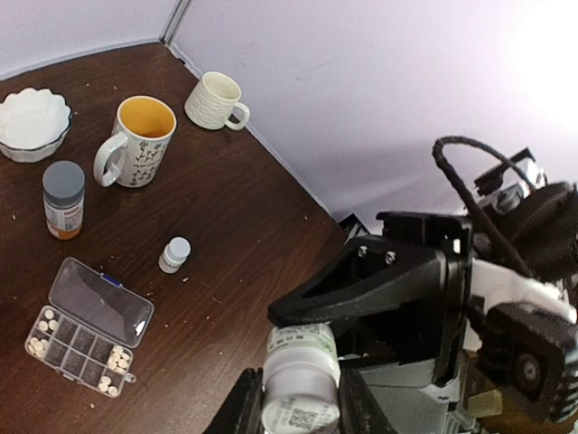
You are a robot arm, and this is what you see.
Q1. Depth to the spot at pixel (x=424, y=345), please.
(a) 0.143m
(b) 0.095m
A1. (a) 0.143m

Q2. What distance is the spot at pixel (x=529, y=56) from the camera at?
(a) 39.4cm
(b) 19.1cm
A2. (a) 39.4cm

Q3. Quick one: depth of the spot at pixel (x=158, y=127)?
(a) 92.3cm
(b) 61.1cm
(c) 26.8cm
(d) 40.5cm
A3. (d) 40.5cm

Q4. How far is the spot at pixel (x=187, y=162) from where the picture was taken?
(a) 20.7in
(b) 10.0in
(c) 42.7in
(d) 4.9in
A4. (a) 20.7in

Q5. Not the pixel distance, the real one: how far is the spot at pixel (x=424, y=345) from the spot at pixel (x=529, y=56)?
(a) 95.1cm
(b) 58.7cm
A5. (b) 58.7cm

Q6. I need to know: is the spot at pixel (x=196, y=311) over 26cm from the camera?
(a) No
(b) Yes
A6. (b) Yes

